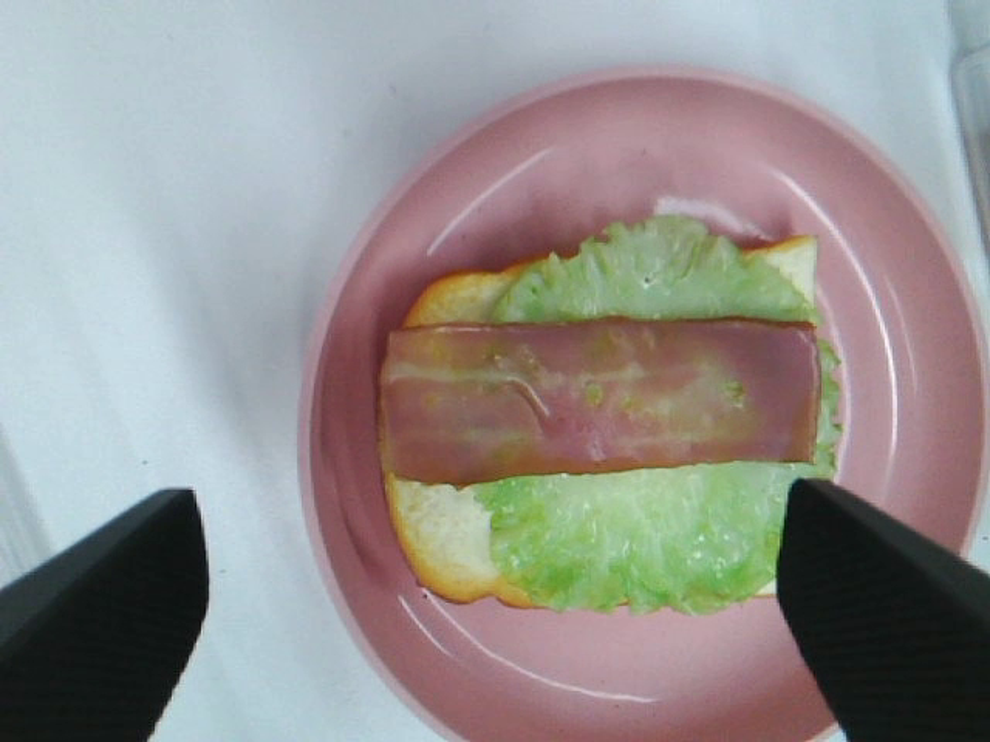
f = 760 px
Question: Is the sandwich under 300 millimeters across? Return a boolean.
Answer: true

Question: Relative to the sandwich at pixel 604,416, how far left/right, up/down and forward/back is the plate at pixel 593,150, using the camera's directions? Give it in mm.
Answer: 1 to the left; 77 up; 13 forward

